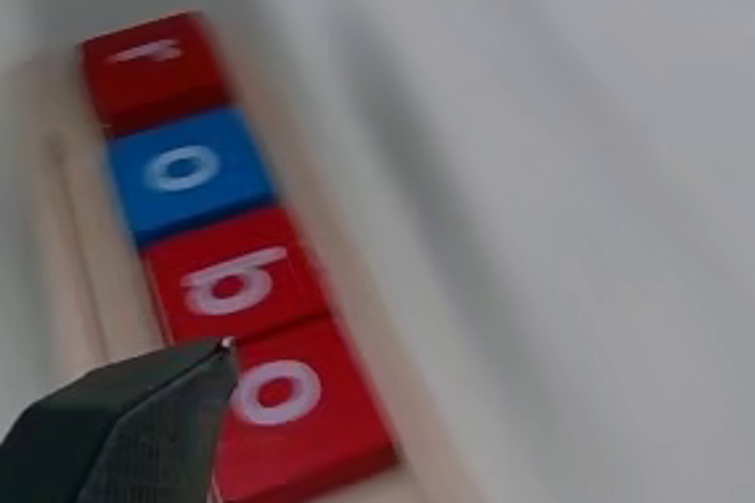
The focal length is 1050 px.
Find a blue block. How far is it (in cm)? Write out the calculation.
Position in the image: (189, 173)
Edge pixels: (121, 195), (256, 150)
Span in the image = √((256 − 121)² + (195 − 150)²) = 142 px
Actual span ≈ 3.0 cm
Distance = focal length × actual span / span in the image = 1050 × 3.0 / 142 = 22.2 cm
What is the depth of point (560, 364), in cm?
20.4
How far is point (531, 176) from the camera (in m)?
0.24
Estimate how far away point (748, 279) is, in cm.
21.7
